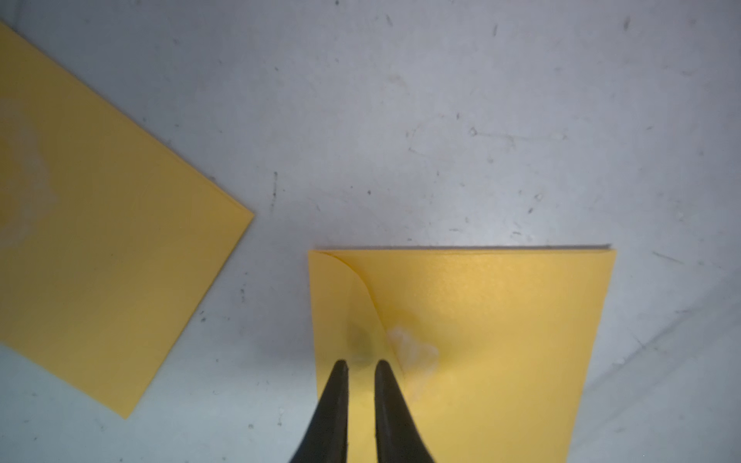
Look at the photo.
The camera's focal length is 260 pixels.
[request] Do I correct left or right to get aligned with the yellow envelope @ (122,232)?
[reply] Left
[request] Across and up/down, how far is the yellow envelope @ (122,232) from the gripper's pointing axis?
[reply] Left 3.5 in / up 1.7 in
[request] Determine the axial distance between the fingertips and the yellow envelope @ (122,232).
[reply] 0.9 in
